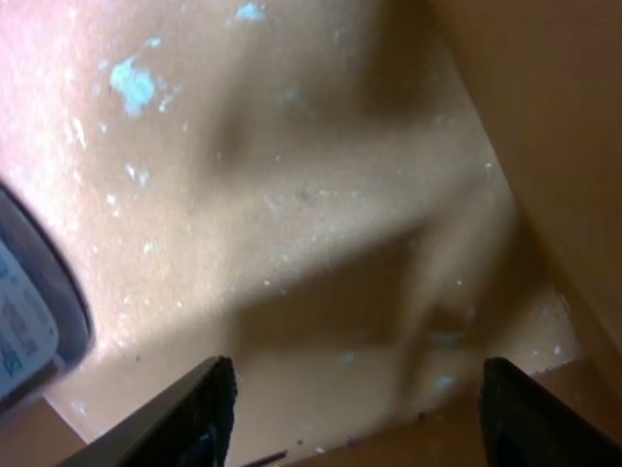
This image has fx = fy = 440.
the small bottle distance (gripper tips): 4 inches
